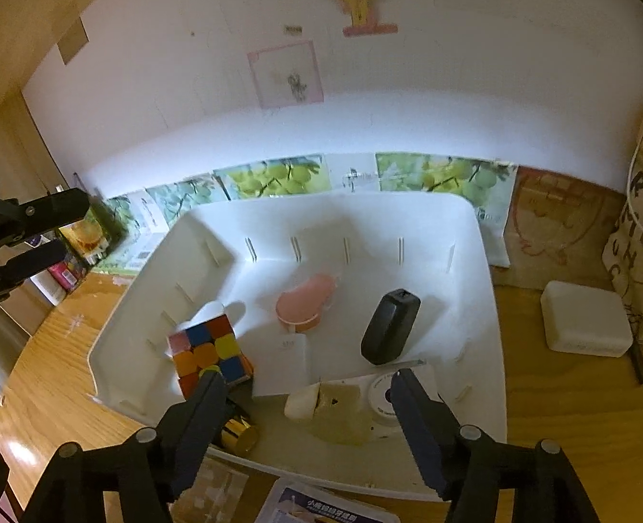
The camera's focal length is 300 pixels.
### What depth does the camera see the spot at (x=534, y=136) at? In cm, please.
about 22.3 cm

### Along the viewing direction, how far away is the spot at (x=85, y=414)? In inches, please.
about 9.3 in

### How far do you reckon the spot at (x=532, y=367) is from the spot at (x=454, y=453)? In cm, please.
about 20.6 cm

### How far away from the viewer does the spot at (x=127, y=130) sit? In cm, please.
about 34.3 cm

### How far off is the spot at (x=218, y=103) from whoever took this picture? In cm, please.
about 29.7 cm

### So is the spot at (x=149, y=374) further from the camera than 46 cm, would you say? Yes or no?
no

